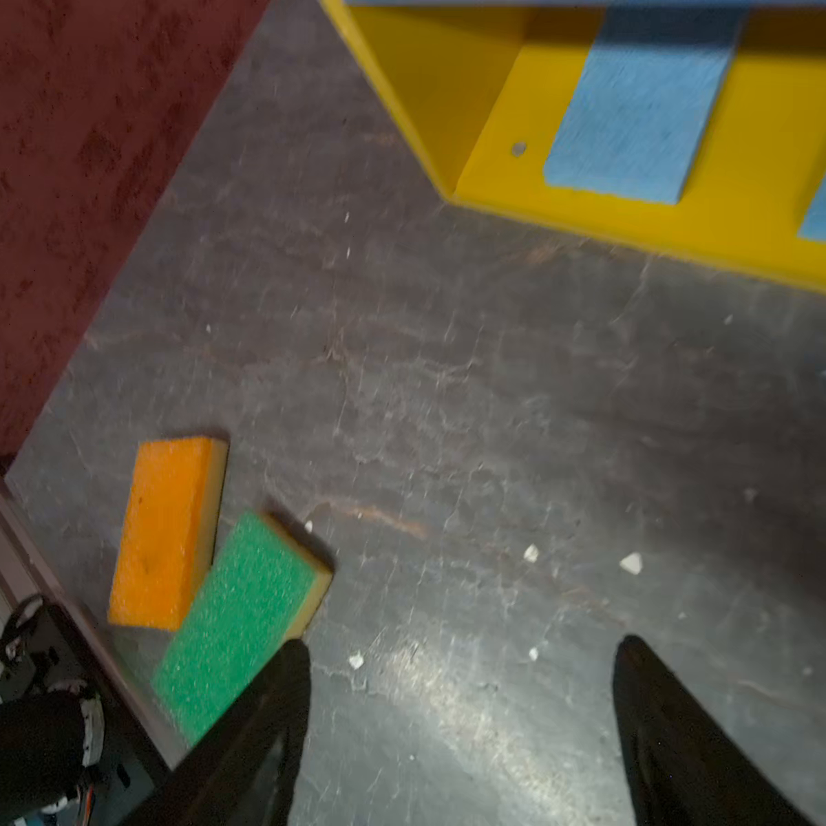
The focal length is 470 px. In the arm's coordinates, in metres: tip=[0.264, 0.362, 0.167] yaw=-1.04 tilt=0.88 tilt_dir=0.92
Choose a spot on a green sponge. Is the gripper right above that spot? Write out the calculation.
Green sponge: at (267, 583)
Where the gripper would land: (580, 608)
Offset right in the image ≈ -0.177 m
Offset up in the image ≈ 0.010 m
Image right, in the arm's axes = (cos(yaw), sin(yaw)) = (cos(-1.04), sin(-1.04)) = (0.506, -0.862)
Image up, in the arm's axes = (-sin(yaw), cos(yaw)) = (0.862, 0.506)
Move = offset right × image right + offset up × image up = -0.177 × (0.506, -0.862) + 0.010 × (0.862, 0.506) = (-0.081, 0.158) m
New position = tip + move = (0.264, 0.362) + (-0.081, 0.158) = (0.183, 0.520) m
Length of the move = √((-0.081)² + 0.158²) = 0.178 m
Lined up (within 0.02 m)? 0.178 ≥ 0.02, so no
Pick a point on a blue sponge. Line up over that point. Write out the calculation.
Blue sponge: at (662, 53)
Where the gripper would land: (580, 608)
Offset right in the image ≈ 0.073 m
Offset up in the image ≈ 0.260 m
Image right, in the arm's axes = (cos(yaw), sin(yaw)) = (cos(-1.04), sin(-1.04)) = (0.506, -0.862)
Image up, in the arm's axes = (-sin(yaw), cos(yaw)) = (0.862, 0.506)
Move = offset right × image right + offset up × image up = 0.073 × (0.506, -0.862) + 0.260 × (0.862, 0.506) = (0.261, 0.069) m
New position = tip + move = (0.264, 0.362) + (0.261, 0.069) = (0.525, 0.431) m
Length of the move = √(0.261² + 0.069²) = 0.270 m
Lined up before the move (within 0.02 m)? 0.270 ≥ 0.02, so no
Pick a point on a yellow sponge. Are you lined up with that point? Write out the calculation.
Yellow sponge: at (166, 548)
Where the gripper would land: (580, 608)
Offset right in the image ≈ -0.266 m
Offset up in the image ≈ 0.030 m
Image right, in the arm's axes = (cos(yaw), sin(yaw)) = (cos(-1.04), sin(-1.04)) = (0.506, -0.862)
Image up, in the arm's axes = (-sin(yaw), cos(yaw)) = (0.862, 0.506)
Move = offset right × image right + offset up × image up = -0.266 × (0.506, -0.862) + 0.030 × (0.862, 0.506) = (-0.109, 0.244) m
New position = tip + move = (0.264, 0.362) + (-0.109, 0.244) = (0.155, 0.606) m
Length of the move = √((-0.109)² + 0.244²) = 0.267 m
Lined up (within 0.02 m)? 0.267 ≥ 0.02, so no
